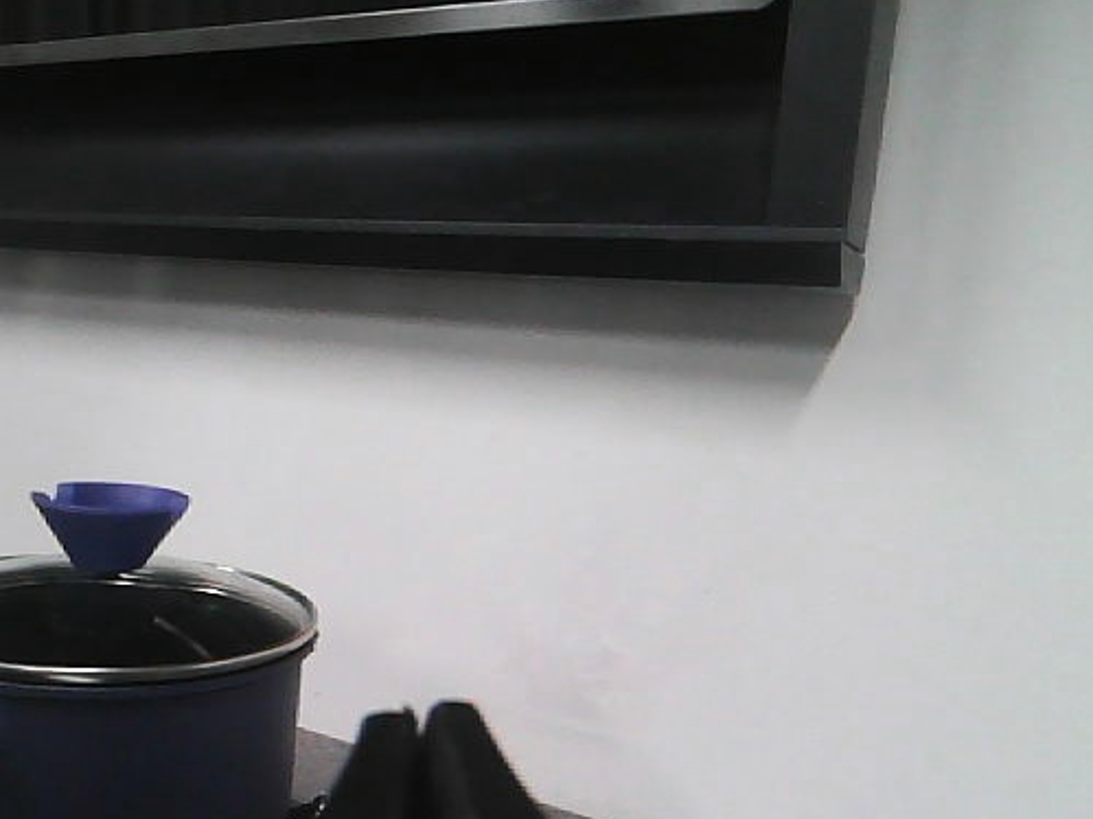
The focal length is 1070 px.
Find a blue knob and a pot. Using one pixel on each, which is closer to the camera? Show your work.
Blue knob: pixel (110, 526), depth ≈ 41.1 cm
Pot: pixel (82, 771), depth ≈ 35.6 cm
Compare the depths: 35.6 < 41.1
Answer: pot
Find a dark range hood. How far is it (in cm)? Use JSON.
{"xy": [314, 123], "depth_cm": 63.9}
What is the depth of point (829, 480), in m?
0.553
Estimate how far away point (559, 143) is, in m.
0.564
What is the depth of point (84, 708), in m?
0.352
